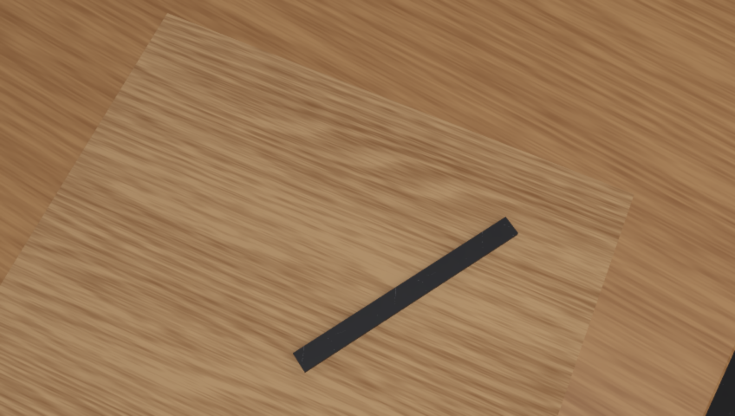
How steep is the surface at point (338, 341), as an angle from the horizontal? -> 1°.
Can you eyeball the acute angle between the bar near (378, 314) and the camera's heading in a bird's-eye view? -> 55°.
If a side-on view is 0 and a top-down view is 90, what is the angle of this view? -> 69°.
